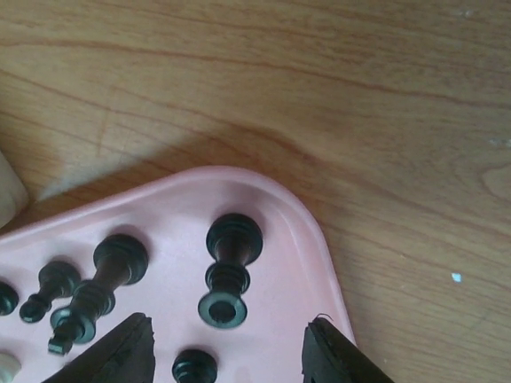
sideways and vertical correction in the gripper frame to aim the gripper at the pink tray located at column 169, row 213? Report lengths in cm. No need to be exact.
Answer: left by 2, up by 2
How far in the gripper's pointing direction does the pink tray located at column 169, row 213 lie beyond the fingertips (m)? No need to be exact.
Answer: 0.03
